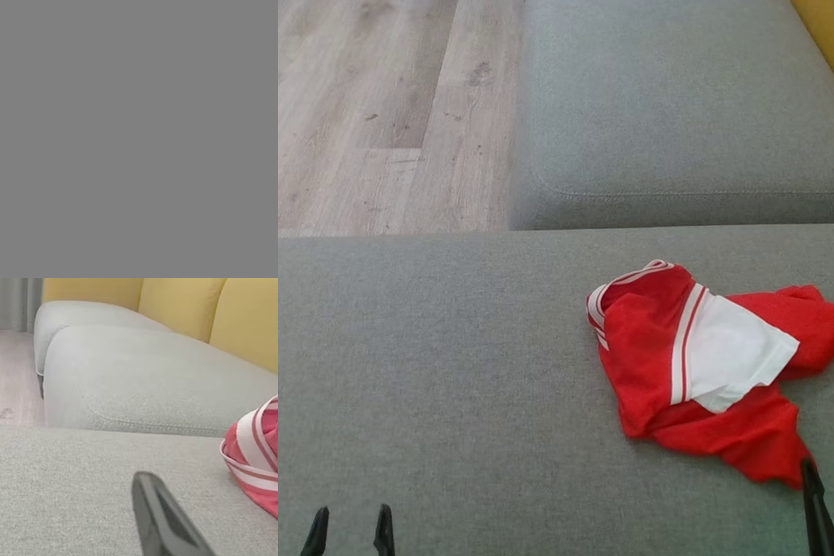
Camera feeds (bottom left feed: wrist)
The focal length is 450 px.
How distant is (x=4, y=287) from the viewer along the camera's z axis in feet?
11.883

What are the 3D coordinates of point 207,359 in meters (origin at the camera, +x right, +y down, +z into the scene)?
(0.161, -0.139, 1.188)

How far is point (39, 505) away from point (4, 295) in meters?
3.626

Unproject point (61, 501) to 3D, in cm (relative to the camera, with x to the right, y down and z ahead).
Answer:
(-5.9, 6.5, 34.0)

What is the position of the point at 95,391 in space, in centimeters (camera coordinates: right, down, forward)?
(-8.1, -4.8, 84.5)

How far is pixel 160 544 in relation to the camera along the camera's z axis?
0.278 ft

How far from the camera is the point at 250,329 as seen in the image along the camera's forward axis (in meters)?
1.550

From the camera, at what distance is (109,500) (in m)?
0.356

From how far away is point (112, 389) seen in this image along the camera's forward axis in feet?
2.759

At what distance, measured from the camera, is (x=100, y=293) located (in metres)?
2.905

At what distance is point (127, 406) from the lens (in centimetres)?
77.3

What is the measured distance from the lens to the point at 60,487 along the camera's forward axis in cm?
36.0

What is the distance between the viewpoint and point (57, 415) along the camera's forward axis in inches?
37.75
